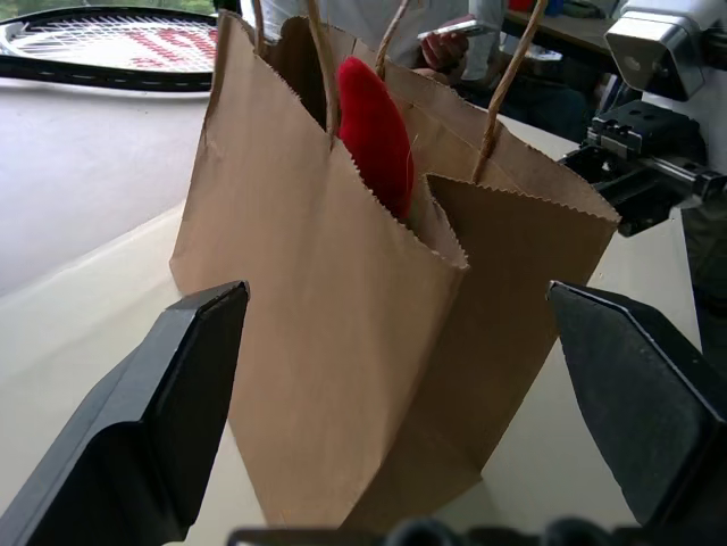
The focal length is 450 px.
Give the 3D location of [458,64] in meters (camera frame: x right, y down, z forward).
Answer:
(0.182, -0.415, 0.883)

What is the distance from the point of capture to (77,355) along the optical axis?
218mm

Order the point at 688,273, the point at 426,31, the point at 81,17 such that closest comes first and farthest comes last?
1. the point at 688,273
2. the point at 81,17
3. the point at 426,31

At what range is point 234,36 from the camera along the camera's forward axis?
0.692 feet

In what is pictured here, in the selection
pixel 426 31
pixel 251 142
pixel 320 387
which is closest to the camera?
pixel 320 387

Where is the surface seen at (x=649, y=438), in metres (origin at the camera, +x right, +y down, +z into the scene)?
(0.044, 0.025, 0.069)

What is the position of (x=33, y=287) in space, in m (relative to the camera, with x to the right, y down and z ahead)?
(-0.185, 0.007, 0.246)

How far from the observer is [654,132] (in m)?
0.188

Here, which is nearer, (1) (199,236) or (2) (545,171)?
(2) (545,171)

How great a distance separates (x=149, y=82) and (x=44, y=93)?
95mm

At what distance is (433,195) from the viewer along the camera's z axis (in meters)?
0.110

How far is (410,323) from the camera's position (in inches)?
4.37

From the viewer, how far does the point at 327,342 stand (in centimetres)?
14.3

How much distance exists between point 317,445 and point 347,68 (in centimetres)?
12.0

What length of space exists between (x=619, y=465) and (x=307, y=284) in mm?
104

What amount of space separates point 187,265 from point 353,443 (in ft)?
0.547

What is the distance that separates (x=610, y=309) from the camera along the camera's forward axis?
0.081 metres

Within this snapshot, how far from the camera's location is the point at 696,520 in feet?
0.206

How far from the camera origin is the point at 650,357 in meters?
0.070

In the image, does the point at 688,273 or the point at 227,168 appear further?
the point at 688,273

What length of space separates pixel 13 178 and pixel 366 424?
0.336m

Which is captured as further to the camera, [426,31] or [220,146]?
[426,31]
